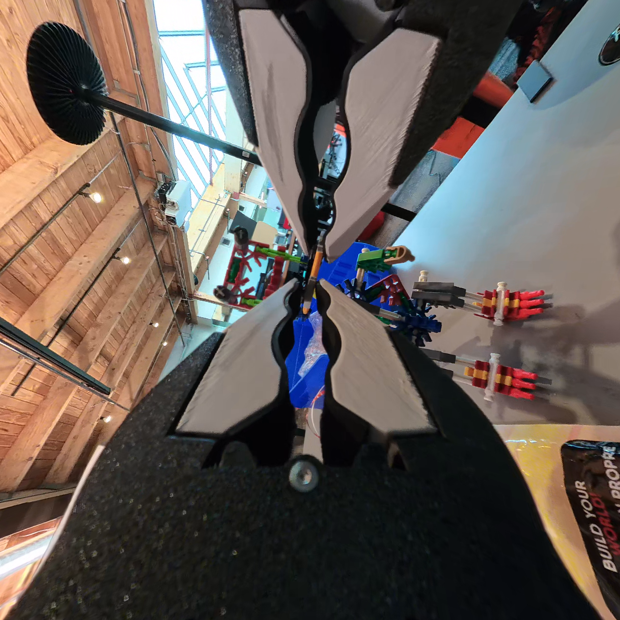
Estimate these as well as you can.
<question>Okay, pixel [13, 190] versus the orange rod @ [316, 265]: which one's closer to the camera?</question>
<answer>the orange rod @ [316, 265]</answer>
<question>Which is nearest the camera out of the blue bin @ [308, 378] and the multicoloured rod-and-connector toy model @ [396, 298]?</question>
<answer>the multicoloured rod-and-connector toy model</answer>
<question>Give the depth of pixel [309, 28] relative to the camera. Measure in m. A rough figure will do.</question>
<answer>0.09 metres</answer>
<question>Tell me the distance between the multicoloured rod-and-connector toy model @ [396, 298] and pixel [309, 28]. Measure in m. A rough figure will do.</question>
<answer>0.16 metres</answer>
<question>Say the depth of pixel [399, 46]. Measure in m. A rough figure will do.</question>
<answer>0.07 metres</answer>
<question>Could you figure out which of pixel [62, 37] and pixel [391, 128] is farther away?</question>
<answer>pixel [62, 37]</answer>
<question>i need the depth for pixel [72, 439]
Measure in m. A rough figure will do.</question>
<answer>4.43 metres</answer>
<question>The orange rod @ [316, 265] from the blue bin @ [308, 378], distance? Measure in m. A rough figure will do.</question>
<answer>0.26 metres</answer>
